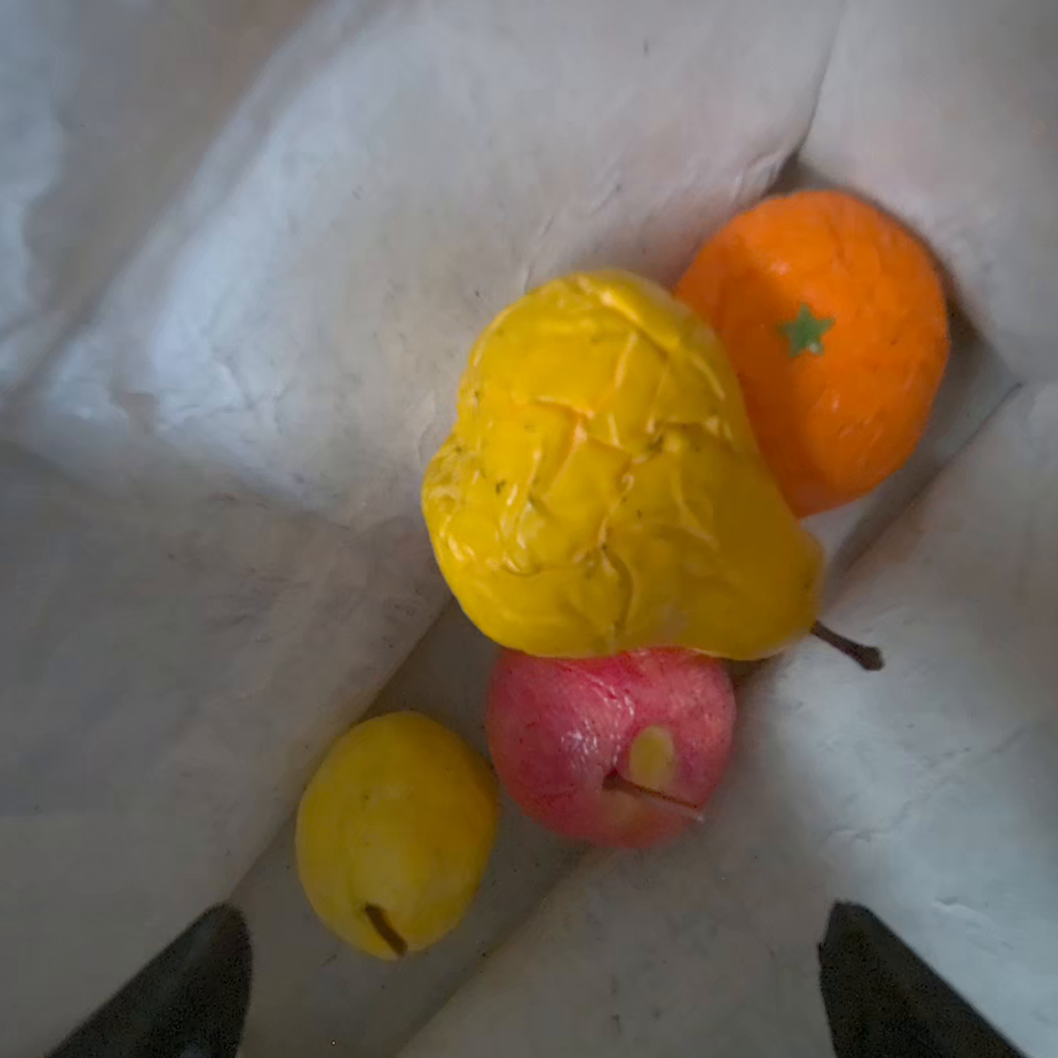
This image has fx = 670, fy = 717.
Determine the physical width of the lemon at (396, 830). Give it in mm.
Approximately 52mm
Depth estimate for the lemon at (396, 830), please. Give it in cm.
Approximately 16.4cm
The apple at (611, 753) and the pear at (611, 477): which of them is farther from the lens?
The apple
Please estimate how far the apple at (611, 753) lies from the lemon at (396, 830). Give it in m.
Approximately 0.059m
